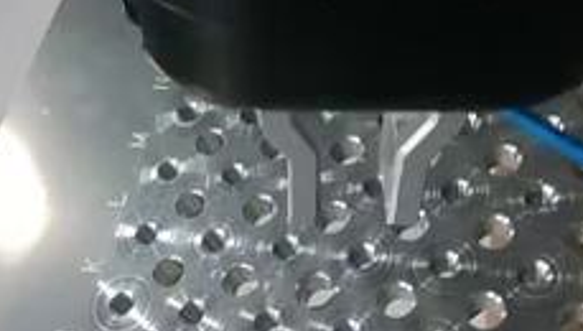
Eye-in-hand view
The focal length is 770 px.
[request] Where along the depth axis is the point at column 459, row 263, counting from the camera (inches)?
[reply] By my estimate, the point at column 459, row 263 is 7.2 in from the camera.
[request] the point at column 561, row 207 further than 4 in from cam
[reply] Yes
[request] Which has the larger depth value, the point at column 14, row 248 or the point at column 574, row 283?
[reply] Given the point at column 14, row 248 and the point at column 574, row 283, the farther one from the lens is the point at column 14, row 248.
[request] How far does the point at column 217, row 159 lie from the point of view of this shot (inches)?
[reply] In this image, the depth of the point at column 217, row 159 is roughly 8.6 in.
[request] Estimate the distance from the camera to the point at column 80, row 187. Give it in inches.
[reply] The point at column 80, row 187 appears at a camera distance of 8.8 in.
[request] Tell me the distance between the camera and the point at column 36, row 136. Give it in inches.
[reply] The camera sees the point at column 36, row 136 at a depth of 9.4 in.
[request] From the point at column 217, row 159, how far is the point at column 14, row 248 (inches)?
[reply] Going straight from the point at column 217, row 159 to the point at column 14, row 248 covers 2.5 in.
